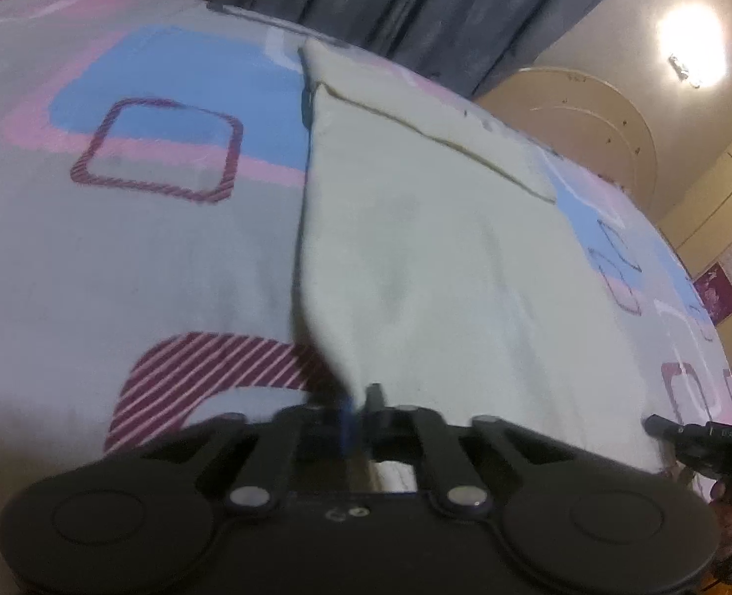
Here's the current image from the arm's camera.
Looking through the camera, the spot at pixel (216,224) is about 19.0 cm away.
Seen from the camera, the spot at pixel (238,162) lies at a depth of 22.8 cm.
Of the spot at pixel (95,227) and the spot at pixel (341,37), the lower depth value goes to the spot at pixel (95,227).
